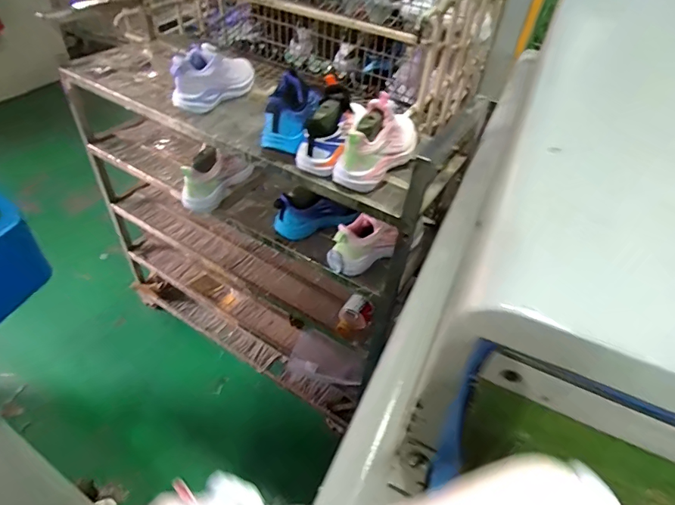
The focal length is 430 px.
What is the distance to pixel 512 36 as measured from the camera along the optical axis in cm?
168.8

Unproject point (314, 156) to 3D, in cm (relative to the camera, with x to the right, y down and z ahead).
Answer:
(-4.2, -17.7, 78.3)

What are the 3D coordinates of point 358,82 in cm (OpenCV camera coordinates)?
(6.6, -54.2, 136.3)

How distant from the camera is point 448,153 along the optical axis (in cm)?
89.4

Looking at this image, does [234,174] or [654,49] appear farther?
[654,49]

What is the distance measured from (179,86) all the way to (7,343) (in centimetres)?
108.0

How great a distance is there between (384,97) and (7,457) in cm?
90.3

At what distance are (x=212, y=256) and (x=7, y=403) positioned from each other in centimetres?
85.6

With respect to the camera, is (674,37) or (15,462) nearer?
(15,462)

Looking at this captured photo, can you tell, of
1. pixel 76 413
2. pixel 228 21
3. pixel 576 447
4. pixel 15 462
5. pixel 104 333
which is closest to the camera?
pixel 576 447

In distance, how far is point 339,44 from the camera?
4.431 feet

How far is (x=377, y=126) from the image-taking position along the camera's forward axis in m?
0.757

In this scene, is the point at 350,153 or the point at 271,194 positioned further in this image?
the point at 271,194

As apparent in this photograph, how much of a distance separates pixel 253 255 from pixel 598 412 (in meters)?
1.025

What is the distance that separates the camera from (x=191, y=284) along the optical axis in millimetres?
1429

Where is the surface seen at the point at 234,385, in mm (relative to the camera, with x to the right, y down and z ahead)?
(-360, 463, 1488)

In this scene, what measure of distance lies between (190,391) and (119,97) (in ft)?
3.316

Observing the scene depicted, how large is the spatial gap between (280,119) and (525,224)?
1.512 m

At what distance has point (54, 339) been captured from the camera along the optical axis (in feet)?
4.843

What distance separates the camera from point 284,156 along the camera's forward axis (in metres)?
0.843

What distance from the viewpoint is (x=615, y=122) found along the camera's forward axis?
5.599 ft

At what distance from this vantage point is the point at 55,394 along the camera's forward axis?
139.9 centimetres

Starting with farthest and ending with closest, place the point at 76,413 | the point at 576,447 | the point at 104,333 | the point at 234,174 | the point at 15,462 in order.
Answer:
the point at 104,333 → the point at 76,413 → the point at 234,174 → the point at 15,462 → the point at 576,447
